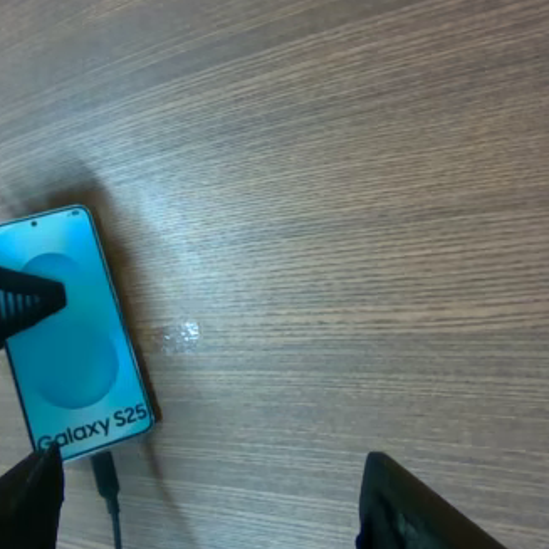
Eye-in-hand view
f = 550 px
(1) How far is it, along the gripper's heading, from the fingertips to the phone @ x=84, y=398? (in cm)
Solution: 18.2
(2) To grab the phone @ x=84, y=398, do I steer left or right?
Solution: left
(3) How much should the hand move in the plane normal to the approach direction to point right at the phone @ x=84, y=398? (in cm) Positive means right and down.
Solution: -7.4, 12.1
